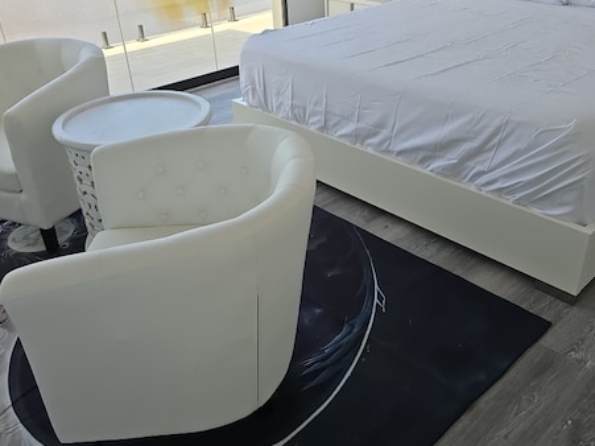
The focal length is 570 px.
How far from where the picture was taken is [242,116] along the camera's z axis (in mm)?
2991

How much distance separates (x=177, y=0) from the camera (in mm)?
5531

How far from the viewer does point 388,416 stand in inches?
64.3

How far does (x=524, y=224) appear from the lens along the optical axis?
79.0 inches

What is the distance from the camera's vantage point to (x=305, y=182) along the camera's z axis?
4.31ft

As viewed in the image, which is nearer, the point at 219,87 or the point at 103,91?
the point at 103,91

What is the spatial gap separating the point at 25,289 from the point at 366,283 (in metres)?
1.30

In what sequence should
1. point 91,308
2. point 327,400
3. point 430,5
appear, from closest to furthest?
point 91,308, point 327,400, point 430,5

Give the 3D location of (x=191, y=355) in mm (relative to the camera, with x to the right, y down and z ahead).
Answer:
(-238, 298, 1303)

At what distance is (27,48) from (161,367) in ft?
6.47

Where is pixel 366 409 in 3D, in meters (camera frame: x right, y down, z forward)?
(0.20, 0.54, 1.66)

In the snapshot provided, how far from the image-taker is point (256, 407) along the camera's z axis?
1.52 meters

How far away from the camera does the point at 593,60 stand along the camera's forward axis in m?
2.28

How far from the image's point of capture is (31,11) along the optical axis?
16.9ft

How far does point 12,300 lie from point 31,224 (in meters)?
1.30

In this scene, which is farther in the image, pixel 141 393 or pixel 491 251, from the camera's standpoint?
pixel 491 251

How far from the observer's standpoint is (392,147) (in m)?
2.32

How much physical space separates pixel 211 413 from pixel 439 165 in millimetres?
1267

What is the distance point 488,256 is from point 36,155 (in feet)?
5.81

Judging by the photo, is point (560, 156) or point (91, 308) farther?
point (560, 156)

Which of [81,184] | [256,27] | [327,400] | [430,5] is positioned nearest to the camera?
[327,400]

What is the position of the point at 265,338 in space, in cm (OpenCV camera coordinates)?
(-8, 28, 140)

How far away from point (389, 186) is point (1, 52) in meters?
1.84
